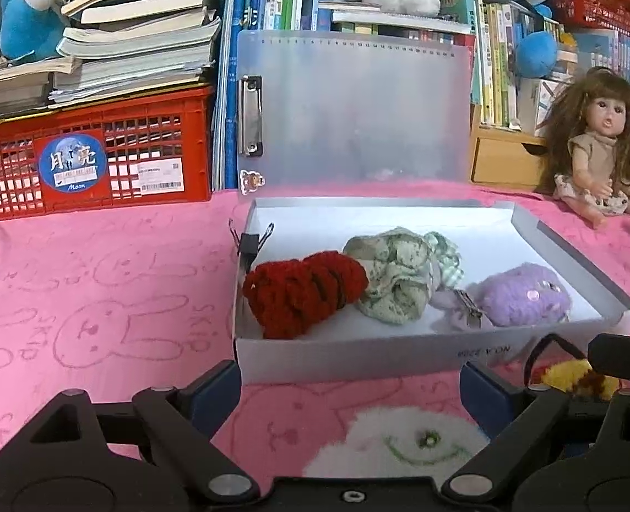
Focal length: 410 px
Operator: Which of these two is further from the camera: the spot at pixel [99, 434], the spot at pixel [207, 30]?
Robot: spot at pixel [207, 30]
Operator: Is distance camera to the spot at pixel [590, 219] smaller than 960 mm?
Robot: yes
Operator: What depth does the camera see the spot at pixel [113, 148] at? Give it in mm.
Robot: 469
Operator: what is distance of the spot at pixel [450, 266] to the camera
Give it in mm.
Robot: 300
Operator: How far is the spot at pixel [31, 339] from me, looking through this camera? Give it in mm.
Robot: 258
